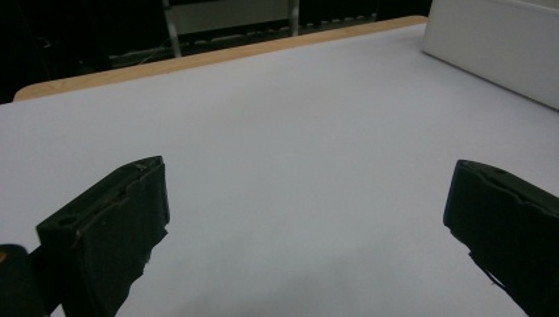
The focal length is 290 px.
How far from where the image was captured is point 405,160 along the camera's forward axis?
264 millimetres

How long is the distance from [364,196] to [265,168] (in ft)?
0.286

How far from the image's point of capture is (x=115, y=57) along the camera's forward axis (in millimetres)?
1789

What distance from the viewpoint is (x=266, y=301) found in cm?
17.1

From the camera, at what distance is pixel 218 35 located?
6.917ft

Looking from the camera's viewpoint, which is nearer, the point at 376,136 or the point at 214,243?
the point at 214,243

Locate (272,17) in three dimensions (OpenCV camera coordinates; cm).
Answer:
(-4.6, -88.7, 179.4)

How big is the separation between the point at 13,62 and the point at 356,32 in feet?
4.220

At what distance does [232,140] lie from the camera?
285 millimetres

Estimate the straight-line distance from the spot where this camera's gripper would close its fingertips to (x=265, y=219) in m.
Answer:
0.110

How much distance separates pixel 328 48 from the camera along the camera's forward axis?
1.529 ft

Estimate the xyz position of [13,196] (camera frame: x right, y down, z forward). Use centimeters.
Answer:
(-21.5, 3.0, 23.0)

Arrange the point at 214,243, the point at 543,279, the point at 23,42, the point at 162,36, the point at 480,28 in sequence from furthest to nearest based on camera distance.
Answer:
the point at 162,36 → the point at 23,42 → the point at 480,28 → the point at 214,243 → the point at 543,279

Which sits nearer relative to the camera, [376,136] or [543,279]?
[543,279]

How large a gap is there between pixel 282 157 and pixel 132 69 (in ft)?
1.055

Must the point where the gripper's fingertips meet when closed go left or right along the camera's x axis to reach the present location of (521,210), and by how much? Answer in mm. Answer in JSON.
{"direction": "right", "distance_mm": 47}

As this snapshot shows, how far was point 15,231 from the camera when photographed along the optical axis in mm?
205

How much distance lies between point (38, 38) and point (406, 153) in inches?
64.05

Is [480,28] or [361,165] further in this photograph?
[480,28]

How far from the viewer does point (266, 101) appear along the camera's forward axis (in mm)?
341

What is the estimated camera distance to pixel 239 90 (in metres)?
0.361

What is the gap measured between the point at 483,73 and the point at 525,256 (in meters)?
0.401

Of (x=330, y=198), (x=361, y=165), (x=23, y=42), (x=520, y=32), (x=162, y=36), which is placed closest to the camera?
(x=330, y=198)

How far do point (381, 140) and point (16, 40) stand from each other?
1.404 meters

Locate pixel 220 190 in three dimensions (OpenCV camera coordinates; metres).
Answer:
(-0.048, 0.026, 0.236)

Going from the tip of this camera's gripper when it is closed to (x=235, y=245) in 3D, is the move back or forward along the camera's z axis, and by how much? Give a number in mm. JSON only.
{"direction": "forward", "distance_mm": 86}

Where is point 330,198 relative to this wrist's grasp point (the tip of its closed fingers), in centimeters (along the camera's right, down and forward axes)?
(3.1, 2.4, 11.7)
